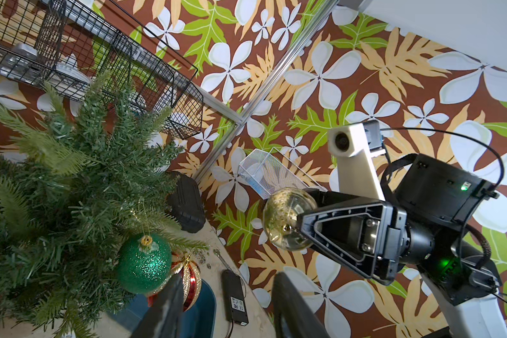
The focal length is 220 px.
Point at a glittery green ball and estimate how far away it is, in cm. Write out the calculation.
Position in the image: (143, 268)
Opposite edges: (143, 234), (143, 293)
Size in the image = 293 - 234 = 59 px
True size ≈ 5.7 cm
Depth = focal length · true size / size in the image = 220 · 5.7 / 59 = 21.3 cm
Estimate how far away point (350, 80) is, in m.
0.757
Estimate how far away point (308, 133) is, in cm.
81.2
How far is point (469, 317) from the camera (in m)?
0.272
